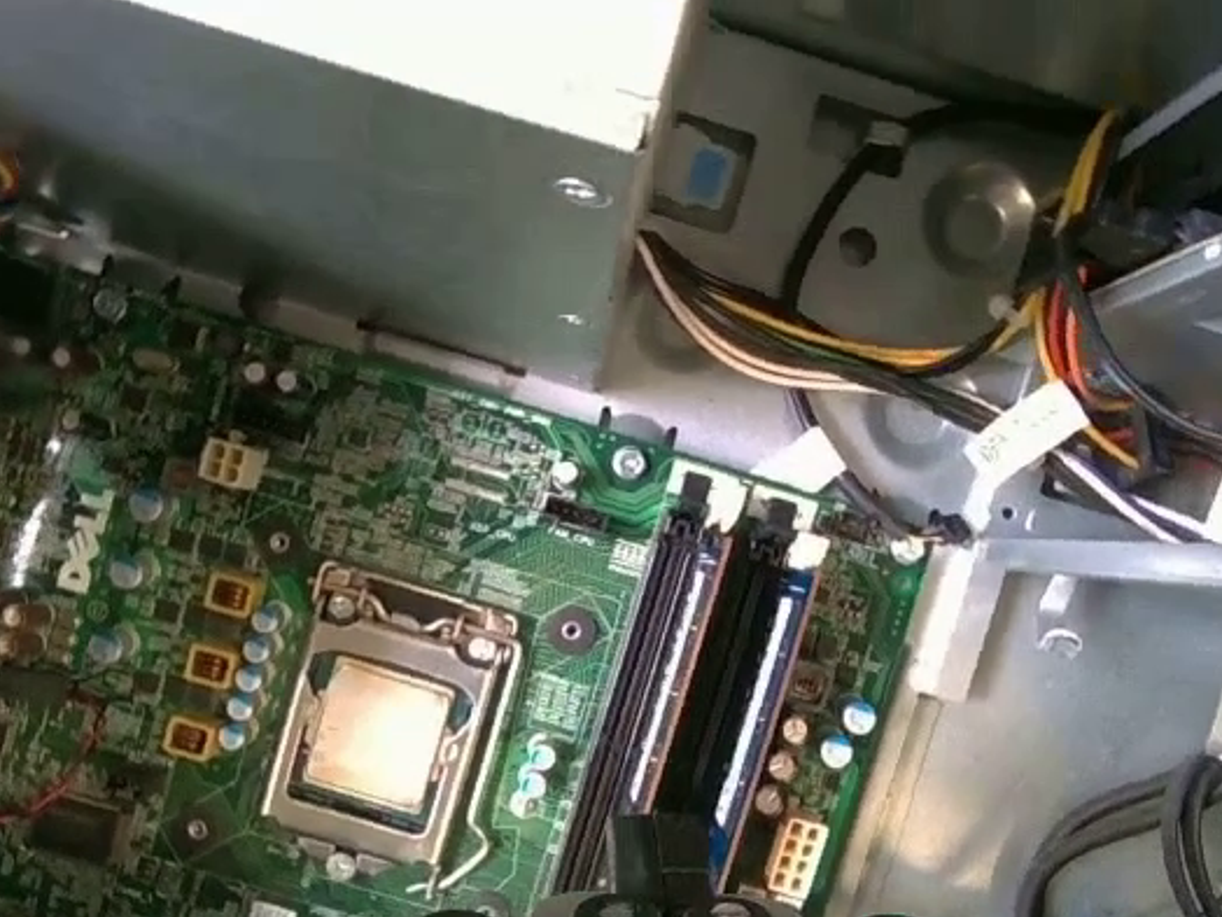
> Quick check: width of the processor socket at (409, 663)?
1.9 inches
